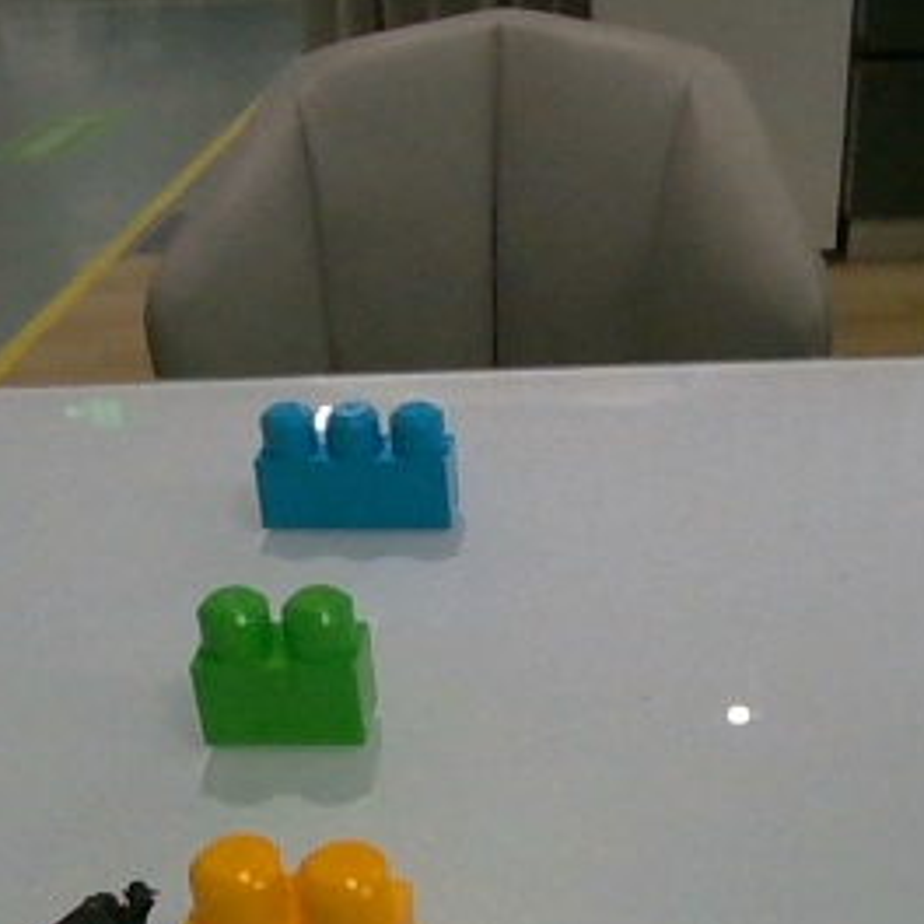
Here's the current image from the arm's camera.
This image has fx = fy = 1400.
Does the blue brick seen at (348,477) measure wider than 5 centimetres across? Yes.
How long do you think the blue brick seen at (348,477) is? Judging from the image, the blue brick seen at (348,477) is about 0.099 metres long.
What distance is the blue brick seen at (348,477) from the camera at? The blue brick seen at (348,477) appears at a camera distance of 0.696 metres.
